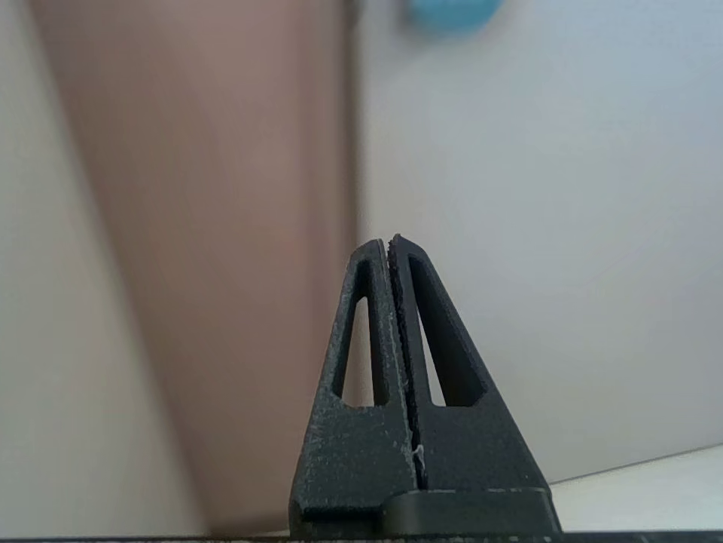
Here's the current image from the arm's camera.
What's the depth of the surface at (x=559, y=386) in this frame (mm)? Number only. 819
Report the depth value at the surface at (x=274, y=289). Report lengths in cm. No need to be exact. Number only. 67
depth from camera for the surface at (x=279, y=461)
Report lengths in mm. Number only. 854
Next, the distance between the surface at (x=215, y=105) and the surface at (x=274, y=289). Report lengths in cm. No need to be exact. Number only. 25
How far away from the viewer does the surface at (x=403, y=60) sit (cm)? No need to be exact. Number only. 51
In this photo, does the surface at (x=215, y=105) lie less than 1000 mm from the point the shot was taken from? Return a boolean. true
